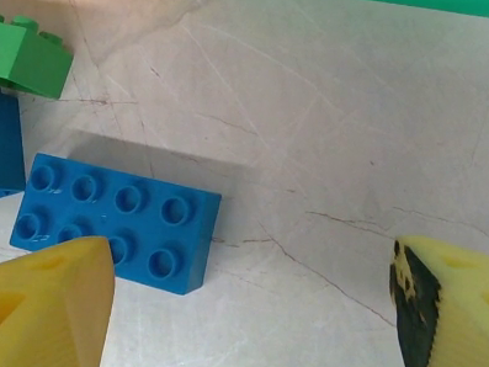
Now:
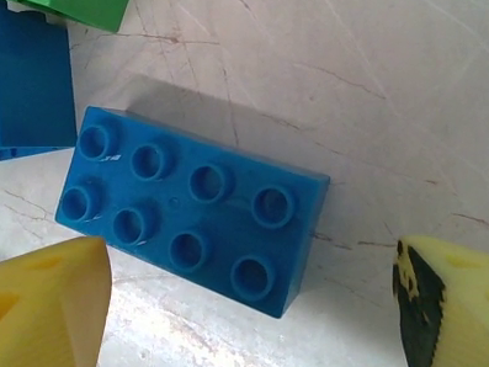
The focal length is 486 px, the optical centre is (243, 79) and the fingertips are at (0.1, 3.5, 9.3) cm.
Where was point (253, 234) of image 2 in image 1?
[161, 232]
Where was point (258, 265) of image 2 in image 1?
[165, 255]
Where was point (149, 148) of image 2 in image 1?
[85, 178]
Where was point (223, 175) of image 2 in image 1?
[139, 192]
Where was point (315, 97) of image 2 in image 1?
[209, 137]
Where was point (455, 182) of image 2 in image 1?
[306, 189]
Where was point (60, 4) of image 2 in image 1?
[17, 77]
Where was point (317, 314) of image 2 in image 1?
[216, 299]
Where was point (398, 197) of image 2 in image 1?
[269, 204]
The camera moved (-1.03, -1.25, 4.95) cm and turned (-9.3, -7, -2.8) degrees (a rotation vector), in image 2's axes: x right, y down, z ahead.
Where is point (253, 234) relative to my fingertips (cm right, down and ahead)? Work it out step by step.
In image 1: (161, 232)
Lens distortion: small
With the camera's turn undone = (161, 232) rotated by (9.3, 7, 2.8) degrees = (218, 145)
Parallax in y = 145 - 234 = -89 px
Pixels from centre = 145 - 79 = 66 px
Depth = (focal length × move down - pixels from centre × move ahead) / parallax = (486 × (-1.25) - 66 × 4.95) / (-89) = (-607.5 - 326.7) / (-89) = -934.2 / (-89) = 10.5 cm
Right of the camera = (x - centre x) × depth / focal length = (253 - 243) × 10.5 / 486 = 0.2 cm
Down from the camera = (y - centre y) × depth / focal length = (234 - 79) × 10.5 / 486 = 3.3 cm
From the fingertips = (right, down, depth) - fingertips = (0.2, 3.3, 10.5) - (0.1, 3.5, 9.3) = (0.1, -0.2, 1.2) cm
Would closing now pinch that exact spot? maybe
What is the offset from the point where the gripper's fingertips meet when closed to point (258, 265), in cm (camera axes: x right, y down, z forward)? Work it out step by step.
In image 1: (165, 255)
Lens distortion: small
With the camera's turn undone = (165, 255) rotated by (9.3, 7, 2.8) degrees = (221, 166)
Parallax in y = 166 - 265 = -99 px
Pixels from centre = 166 - 79 = 87 px
Depth = (focal length × move down - pixels from centre × move ahead) / parallax = (486 × (-1.25) - 87 × 4.95) / (-99) = (-607.5 - 430.65) / (-99) = -1038.15 / (-99) = 10.5 cm
Right of the camera = (x - centre x) × depth / focal length = (258 - 243) × 10.5 / 486 = 0.3 cm
Down from the camera = (y - centre y) × depth / focal length = (265 - 79) × 10.5 / 486 = 4.0 cm
From the fingertips = (right, down, depth) - fingertips = (0.3, 4.0, 10.5) - (0.1, 3.5, 9.3) = (0.2, 0.5, 1.2) cm
Would closing now pinch that exact spot? maybe
